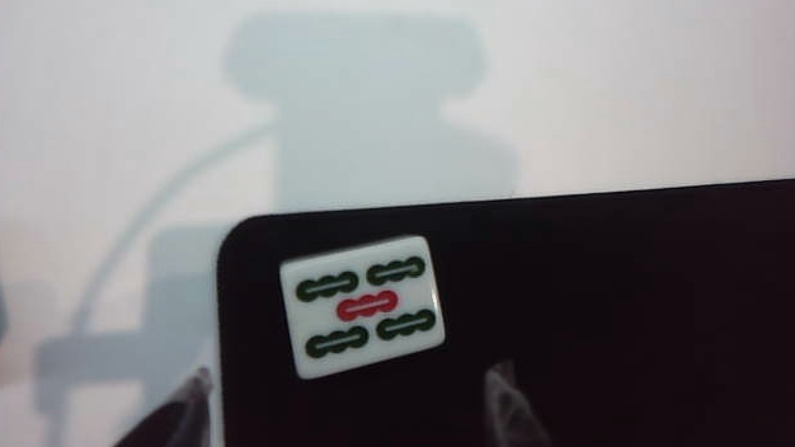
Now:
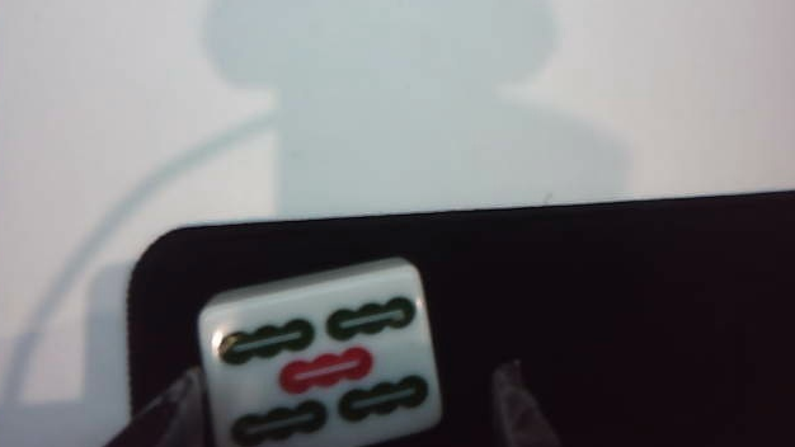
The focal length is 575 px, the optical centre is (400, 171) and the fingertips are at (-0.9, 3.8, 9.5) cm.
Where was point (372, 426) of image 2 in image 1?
[400, 343]
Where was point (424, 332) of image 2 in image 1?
[431, 280]
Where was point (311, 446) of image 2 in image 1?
[359, 357]
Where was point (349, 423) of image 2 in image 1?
[384, 341]
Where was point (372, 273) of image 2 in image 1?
[395, 242]
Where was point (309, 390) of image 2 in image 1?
[356, 319]
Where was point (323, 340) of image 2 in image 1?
[365, 285]
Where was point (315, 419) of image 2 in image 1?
[361, 338]
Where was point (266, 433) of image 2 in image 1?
[328, 348]
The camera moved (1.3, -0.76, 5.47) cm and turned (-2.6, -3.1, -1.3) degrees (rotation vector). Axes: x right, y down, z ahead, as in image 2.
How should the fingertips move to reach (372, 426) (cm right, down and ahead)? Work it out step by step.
Match in image 1: (400, 343)
Lens distortion: small
With the camera's turn undone = (400, 343) rotated by (2.6, 3.1, 1.3) degrees = (427, 315)
Parallax in y = 315 - 426 = -111 px
Pixels from centre = 315 - 171 = 144 px
Depth = (focal length * move down - pixels from centre * move ahead) / parallax = (575 * (-0.76) - 144 * 5.47) / (-111) = (-437 - 787.68) / (-111) = -1224.68 / (-111) = 11.0 cm
Right of the camera = (x - centre x) * depth / focal length = (372 - 400) * 11.0 / 575 = -0.5 cm
Down from the camera = (y - centre y) * depth / focal length = (426 - 171) * 11.0 / 575 = 4.9 cm
Offset = (right, down, depth) - fingertips = (-0.5, 4.9, 11.0) - (-0.9, 3.8, 9.5) = (0.4, 1.1, 1.5) cm
If I closed now, would that point be between the fingertips? maybe
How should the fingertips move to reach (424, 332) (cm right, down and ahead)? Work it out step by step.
Match in image 1: (431, 280)
Lens distortion: small
With the camera's turn undone = (431, 280) rotated by (2.6, 3.1, 1.3) degrees = (460, 255)
Parallax in y = 255 - 332 = -77 px
Pixels from centre = 255 - 171 = 84 px
Depth = (focal length * move down - pixels from centre * move ahead) / parallax = (575 * (-0.76) - 84 * 5.47) / (-77) = (-437 - 459.48) / (-77) = -896.48 / (-77) = 11.6 cm
Right of the camera = (x - centre x) * depth / focal length = (424 - 400) * 11.6 / 575 = 0.5 cm
Down from the camera = (y - centre y) * depth / focal length = (332 - 171) * 11.6 / 575 = 3.2 cm
Offset = (right, down, depth) - fingertips = (0.5, 3.2, 11.6) - (-0.9, 3.8, 9.5) = (1.4, -0.6, 2.1) cm
If I closed now, would that point be between the fingertips? no
